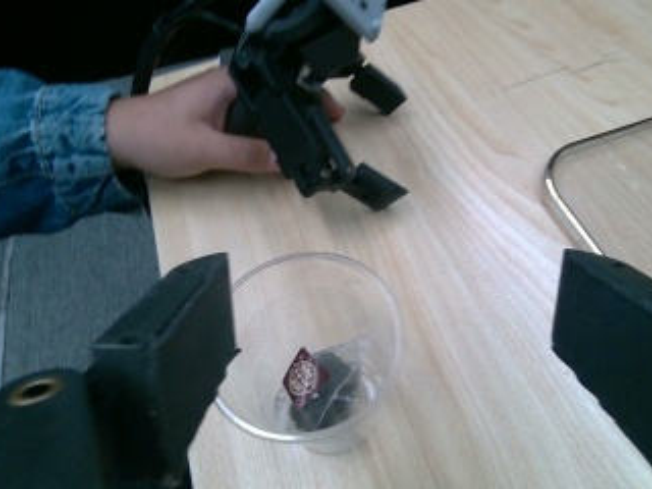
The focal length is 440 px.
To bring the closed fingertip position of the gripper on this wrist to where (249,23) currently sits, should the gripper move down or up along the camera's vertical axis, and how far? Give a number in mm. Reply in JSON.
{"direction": "up", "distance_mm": 123}

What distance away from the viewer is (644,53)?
0.35 meters

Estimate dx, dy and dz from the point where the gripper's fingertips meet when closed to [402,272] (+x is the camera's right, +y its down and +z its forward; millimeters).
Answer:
(31, 10, 158)

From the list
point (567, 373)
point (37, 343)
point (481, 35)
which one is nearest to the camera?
point (567, 373)

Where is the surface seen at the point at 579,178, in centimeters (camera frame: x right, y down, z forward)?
(17.3, -4.5, 28.9)

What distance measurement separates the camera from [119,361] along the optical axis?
64mm

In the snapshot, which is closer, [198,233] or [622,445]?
[622,445]

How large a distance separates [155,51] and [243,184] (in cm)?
10.0

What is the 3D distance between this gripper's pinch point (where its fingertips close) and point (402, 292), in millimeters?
154

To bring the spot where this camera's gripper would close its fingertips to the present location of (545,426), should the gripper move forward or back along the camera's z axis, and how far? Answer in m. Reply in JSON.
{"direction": "forward", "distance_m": 0.098}

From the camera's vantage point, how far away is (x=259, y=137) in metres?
0.30

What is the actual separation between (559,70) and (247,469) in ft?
1.21

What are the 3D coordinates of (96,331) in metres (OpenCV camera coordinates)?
(-0.494, 0.188, 0.990)

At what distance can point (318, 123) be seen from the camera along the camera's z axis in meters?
0.26

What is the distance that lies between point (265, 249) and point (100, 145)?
0.12 m

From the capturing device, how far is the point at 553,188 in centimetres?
28.0

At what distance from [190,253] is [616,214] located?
27.6 centimetres

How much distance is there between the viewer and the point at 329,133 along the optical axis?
0.839ft

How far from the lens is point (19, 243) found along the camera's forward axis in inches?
45.62

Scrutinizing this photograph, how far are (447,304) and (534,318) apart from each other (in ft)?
0.16

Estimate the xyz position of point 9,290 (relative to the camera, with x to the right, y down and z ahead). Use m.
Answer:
(-0.738, 0.107, 1.082)

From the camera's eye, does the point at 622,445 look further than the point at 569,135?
No

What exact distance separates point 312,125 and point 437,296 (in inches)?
4.81

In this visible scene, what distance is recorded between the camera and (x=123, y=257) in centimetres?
109.1

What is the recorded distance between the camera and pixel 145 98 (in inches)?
11.65

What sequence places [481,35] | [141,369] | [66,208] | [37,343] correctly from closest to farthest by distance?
[141,369], [66,208], [481,35], [37,343]
